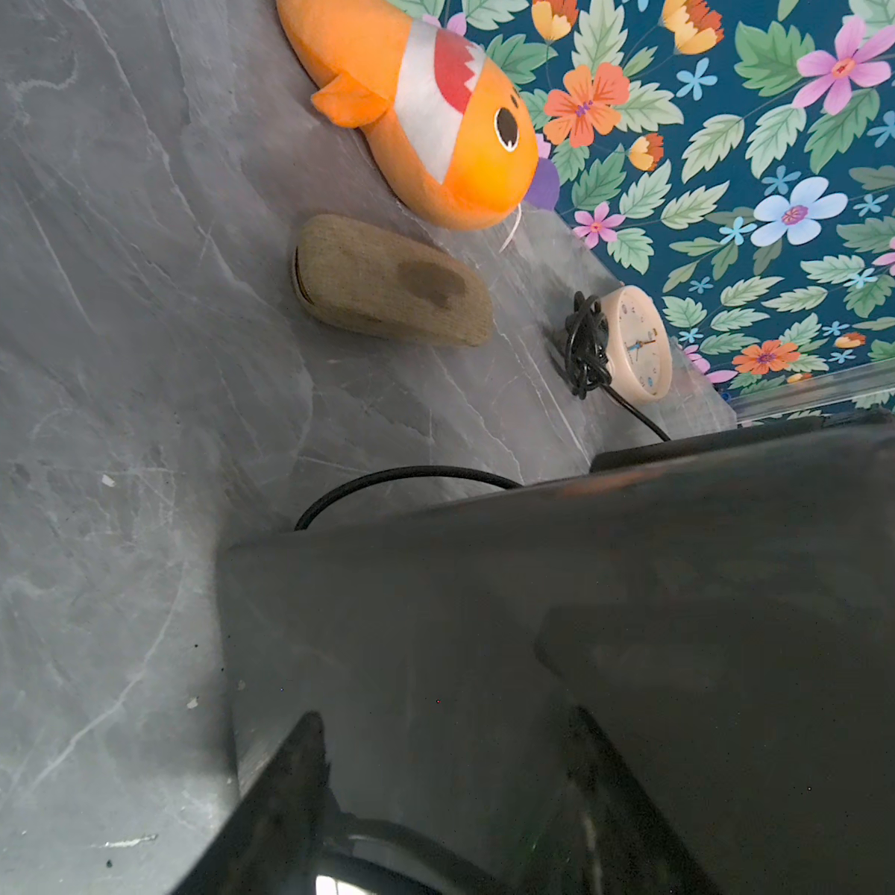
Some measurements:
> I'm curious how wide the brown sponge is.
The brown sponge is approximately 6.3 centimeters in width.
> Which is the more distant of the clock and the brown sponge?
Checking the clock against the brown sponge, the farther from the camera turns out to be the clock.
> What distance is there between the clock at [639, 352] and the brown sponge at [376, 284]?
Measured point to point, the clock at [639, 352] and the brown sponge at [376, 284] are 36.1 centimeters apart.
